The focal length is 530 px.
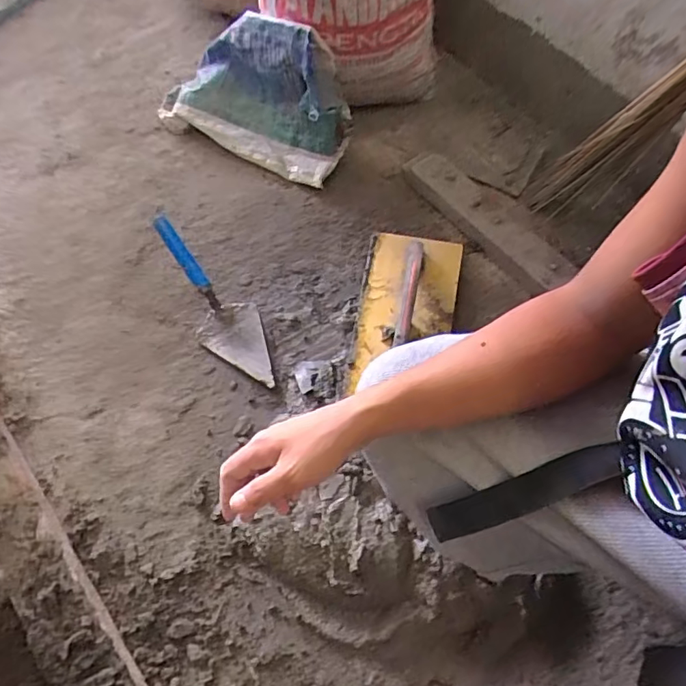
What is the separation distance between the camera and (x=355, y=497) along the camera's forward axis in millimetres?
703

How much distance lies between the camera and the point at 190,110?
1.020 metres

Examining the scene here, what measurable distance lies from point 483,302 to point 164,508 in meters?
0.588

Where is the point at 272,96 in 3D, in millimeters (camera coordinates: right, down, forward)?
(-130, -456, 984)

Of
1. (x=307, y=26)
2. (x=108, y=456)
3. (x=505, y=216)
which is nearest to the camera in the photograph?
(x=108, y=456)

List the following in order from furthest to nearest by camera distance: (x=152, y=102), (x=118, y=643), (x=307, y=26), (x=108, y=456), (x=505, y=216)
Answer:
(x=152, y=102) → (x=505, y=216) → (x=307, y=26) → (x=108, y=456) → (x=118, y=643)

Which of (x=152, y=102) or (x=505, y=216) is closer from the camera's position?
(x=505, y=216)

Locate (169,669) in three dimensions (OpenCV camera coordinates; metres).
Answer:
(-0.214, 0.403, 0.657)

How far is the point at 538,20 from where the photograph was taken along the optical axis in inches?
36.02

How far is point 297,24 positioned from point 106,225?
0.482m

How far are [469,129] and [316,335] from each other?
57.4 centimetres

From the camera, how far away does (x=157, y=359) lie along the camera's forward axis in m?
0.855

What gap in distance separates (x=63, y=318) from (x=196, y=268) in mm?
243

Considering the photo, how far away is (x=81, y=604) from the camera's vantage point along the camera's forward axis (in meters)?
0.656

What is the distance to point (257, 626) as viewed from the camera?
677mm

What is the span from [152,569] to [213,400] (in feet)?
0.807

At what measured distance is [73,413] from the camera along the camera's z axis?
0.810 m

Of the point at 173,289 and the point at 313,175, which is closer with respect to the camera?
the point at 173,289

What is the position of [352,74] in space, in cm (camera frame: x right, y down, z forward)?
(1.6, -47.5, 94.2)

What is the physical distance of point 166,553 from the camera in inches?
28.24

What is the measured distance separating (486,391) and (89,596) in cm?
56.4

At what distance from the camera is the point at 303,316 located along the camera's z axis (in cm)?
88.5

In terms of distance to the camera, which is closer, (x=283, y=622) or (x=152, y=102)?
(x=283, y=622)
